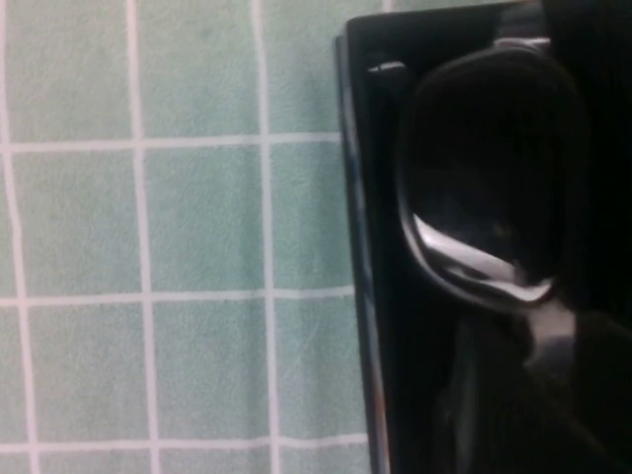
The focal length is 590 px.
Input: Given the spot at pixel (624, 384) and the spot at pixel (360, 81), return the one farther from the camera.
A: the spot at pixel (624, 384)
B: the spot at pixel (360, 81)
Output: B
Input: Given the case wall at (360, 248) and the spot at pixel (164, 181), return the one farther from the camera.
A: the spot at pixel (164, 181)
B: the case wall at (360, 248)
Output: A
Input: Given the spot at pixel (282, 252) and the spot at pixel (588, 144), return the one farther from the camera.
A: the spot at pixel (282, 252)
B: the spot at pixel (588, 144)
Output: A
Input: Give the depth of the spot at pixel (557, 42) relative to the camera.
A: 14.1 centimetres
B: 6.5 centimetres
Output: A
